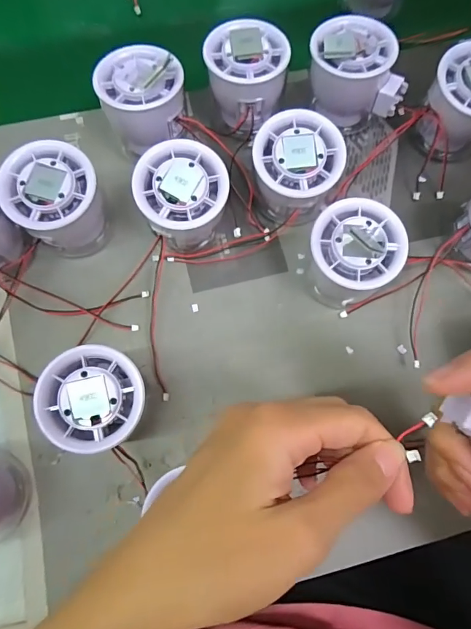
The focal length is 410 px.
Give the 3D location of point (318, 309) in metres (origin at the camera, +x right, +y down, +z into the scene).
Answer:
(0.060, -0.004, 0.295)

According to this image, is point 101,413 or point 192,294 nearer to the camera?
point 101,413

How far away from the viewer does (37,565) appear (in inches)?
9.83

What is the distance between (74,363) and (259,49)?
0.235m

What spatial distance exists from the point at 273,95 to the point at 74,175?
0.148m

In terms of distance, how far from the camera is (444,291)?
0.292 m

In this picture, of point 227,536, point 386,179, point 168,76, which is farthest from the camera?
point 386,179

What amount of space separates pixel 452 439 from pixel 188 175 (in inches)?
7.92

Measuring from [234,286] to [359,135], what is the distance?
0.156m

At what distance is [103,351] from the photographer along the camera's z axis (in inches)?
9.21

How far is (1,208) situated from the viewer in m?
0.251

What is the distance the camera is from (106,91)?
0.279 m

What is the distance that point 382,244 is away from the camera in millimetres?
251

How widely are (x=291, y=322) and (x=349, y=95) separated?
16.7cm

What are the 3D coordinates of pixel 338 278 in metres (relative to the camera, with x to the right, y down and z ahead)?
(0.062, -0.022, 0.249)

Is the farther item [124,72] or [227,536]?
[124,72]

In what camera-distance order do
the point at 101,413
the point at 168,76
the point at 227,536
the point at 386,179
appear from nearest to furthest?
the point at 227,536 < the point at 101,413 < the point at 168,76 < the point at 386,179

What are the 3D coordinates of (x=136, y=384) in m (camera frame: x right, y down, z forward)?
(-0.055, 0.039, 0.231)

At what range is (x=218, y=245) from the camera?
30.6cm

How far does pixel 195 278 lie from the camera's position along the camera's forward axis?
30.0cm

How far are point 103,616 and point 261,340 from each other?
18.0 cm

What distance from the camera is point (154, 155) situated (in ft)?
0.851

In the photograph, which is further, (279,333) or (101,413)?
(279,333)
